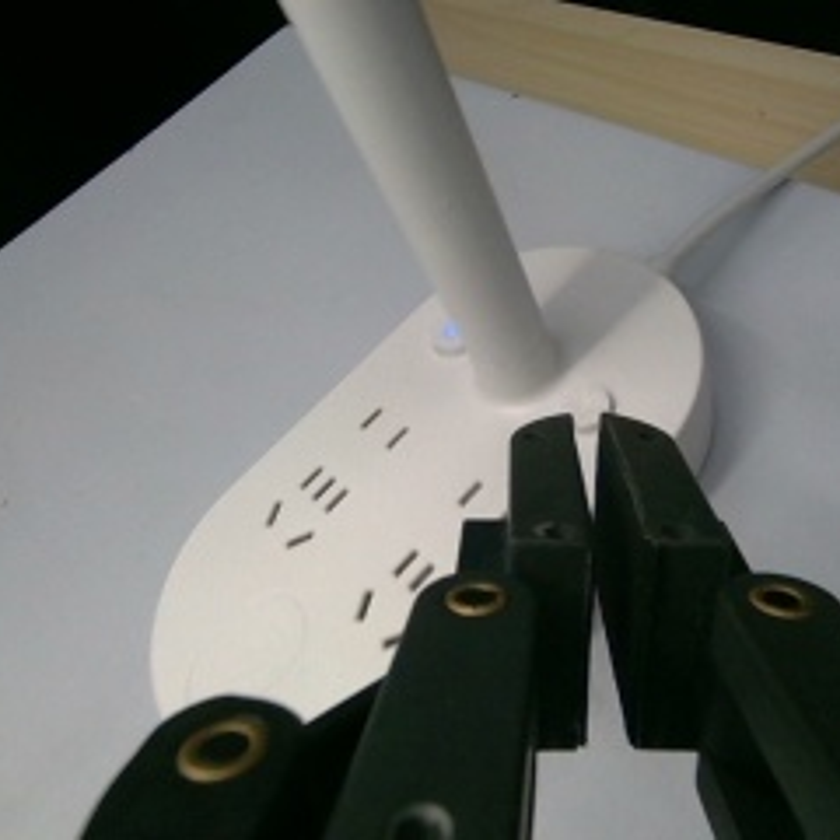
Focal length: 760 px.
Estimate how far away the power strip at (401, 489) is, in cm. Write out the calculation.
True size ≈ 17.2 cm
Edges: (152, 655), (683, 303)
Size in the image = √((683 − 152)² + (655 − 303)²) = 637 px
Depth = focal length × true size ÷ size in the image = 760 × 17.2 ÷ 637 = 20.5 cm
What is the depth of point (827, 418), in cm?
21.4
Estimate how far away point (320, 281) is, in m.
0.315
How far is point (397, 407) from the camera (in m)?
0.223
